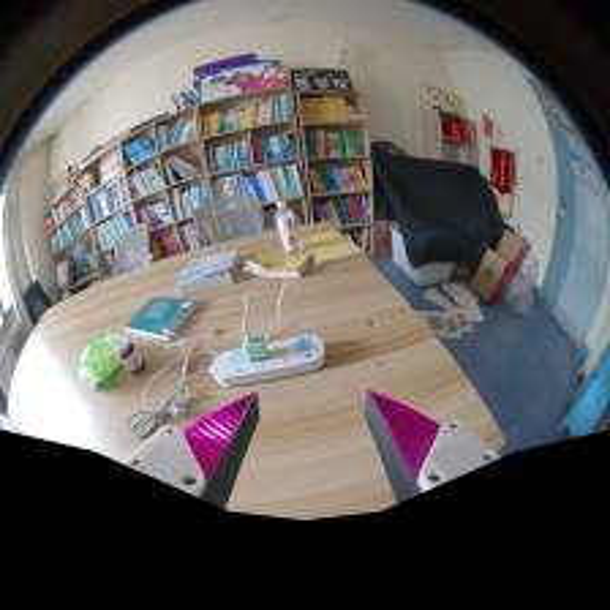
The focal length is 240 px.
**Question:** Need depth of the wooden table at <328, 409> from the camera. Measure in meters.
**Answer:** The camera is 0.377 m from the wooden table at <328, 409>.

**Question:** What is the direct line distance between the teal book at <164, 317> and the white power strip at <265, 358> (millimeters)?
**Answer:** Best guess: 400 mm.

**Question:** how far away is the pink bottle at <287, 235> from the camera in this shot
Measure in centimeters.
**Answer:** It's 82.5 cm away.

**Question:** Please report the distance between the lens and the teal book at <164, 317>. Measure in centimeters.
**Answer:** Close to 63.2 cm.

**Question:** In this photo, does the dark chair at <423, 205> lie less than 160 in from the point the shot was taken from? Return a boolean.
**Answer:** True

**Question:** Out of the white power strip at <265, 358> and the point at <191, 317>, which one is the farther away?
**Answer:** Farther: the point at <191, 317>

